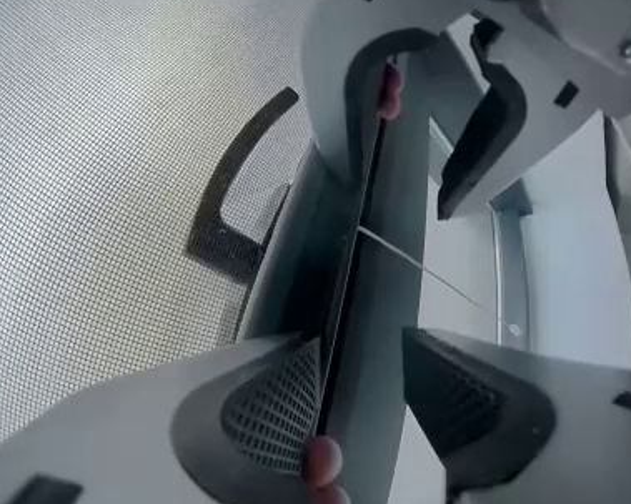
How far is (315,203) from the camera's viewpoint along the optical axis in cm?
11.2

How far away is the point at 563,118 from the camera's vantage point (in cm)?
5.3

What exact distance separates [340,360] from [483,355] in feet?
0.216

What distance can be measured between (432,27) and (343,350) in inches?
5.04

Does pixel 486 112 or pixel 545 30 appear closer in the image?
pixel 545 30

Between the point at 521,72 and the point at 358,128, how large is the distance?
64 millimetres

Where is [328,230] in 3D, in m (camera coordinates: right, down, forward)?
(0.006, -0.010, 0.113)

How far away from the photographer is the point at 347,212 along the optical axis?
117mm

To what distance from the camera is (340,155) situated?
10.9 centimetres

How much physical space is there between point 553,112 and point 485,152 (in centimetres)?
3.0

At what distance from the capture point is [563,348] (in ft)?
1.520

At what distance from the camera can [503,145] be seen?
7.3cm

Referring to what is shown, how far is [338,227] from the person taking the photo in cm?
11.5

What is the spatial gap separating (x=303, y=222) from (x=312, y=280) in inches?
1.00

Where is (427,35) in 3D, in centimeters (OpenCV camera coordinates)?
(3.0, -6.2, 5.1)

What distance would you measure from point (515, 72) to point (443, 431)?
0.389 feet

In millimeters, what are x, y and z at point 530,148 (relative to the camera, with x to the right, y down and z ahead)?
(81, -38, 69)

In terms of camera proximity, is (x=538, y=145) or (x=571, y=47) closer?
(x=571, y=47)

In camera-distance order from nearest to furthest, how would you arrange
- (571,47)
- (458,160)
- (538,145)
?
(571,47) < (538,145) < (458,160)

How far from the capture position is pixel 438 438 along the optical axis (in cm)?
7.1

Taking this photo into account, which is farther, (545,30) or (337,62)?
(337,62)

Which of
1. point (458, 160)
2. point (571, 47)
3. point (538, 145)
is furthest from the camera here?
point (458, 160)

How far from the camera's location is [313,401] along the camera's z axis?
0.327ft
